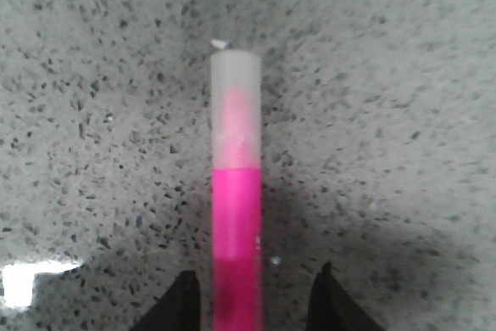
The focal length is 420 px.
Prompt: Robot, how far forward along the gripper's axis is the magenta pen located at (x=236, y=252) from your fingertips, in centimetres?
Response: 0.5

